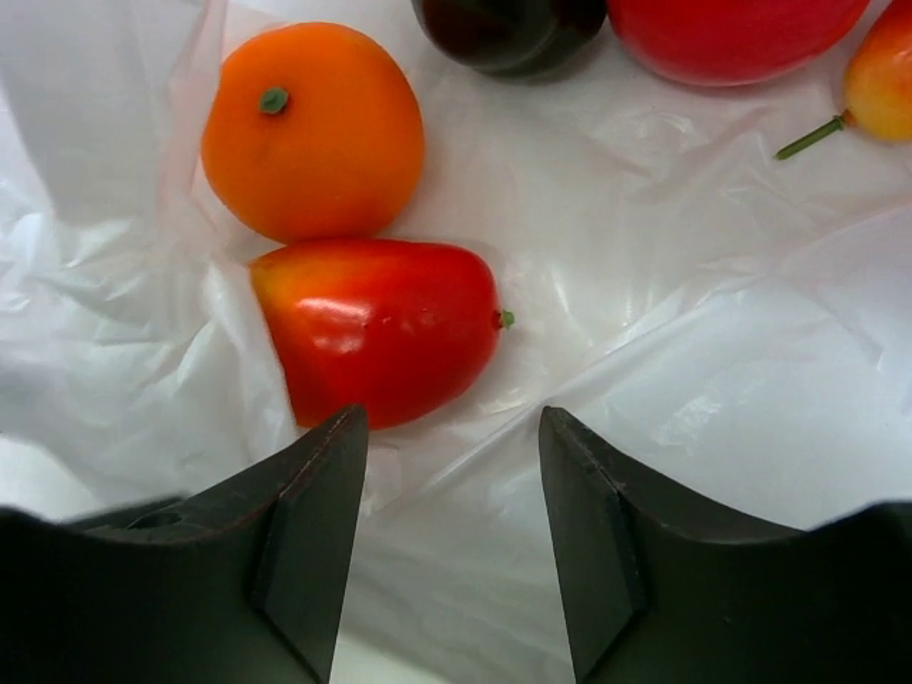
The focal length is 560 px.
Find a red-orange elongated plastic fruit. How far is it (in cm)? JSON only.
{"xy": [378, 332], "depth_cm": 16.3}
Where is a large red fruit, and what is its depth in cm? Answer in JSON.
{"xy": [727, 29], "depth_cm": 15.3}
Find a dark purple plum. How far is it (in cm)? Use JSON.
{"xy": [506, 29], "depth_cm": 17.2}
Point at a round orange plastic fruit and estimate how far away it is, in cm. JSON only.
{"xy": [311, 128], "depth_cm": 16.7}
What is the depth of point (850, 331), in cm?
17.1
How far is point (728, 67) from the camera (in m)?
0.164
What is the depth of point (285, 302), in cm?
16.7
